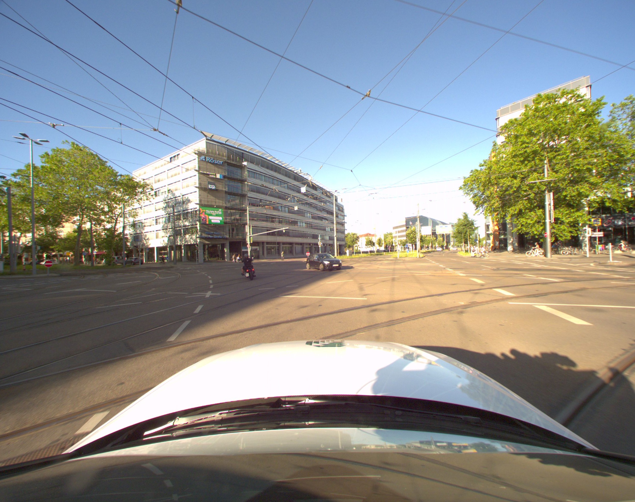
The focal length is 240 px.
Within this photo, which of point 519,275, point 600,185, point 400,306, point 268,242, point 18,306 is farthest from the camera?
point 268,242

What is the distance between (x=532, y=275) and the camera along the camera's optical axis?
39.0 ft

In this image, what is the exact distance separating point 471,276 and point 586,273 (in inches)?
216

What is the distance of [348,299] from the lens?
7.37 metres

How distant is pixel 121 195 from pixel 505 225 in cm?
7703

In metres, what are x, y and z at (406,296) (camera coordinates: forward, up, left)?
(7.50, -1.48, -2.65)

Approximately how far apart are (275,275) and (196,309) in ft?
31.9

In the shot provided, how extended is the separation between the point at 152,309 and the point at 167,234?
5547 centimetres

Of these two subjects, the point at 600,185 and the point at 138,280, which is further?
the point at 600,185

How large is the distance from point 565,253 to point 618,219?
1271 inches

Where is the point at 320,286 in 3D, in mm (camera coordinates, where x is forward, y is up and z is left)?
(10381, -1585, 75)

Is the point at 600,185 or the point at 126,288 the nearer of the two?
the point at 126,288

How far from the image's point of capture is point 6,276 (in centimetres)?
2379

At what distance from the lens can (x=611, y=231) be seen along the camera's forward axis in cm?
4784

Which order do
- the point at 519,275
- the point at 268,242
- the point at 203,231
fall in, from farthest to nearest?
the point at 268,242, the point at 203,231, the point at 519,275

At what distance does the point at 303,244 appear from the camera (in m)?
74.3

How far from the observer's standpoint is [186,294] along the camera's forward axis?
963cm

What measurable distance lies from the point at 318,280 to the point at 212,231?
42.4 m

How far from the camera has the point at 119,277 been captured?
1896cm

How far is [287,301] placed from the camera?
7.35m

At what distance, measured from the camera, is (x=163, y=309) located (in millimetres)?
6827

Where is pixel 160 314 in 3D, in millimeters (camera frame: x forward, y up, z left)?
(6381, -1714, 4337)

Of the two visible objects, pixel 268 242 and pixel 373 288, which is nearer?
pixel 373 288
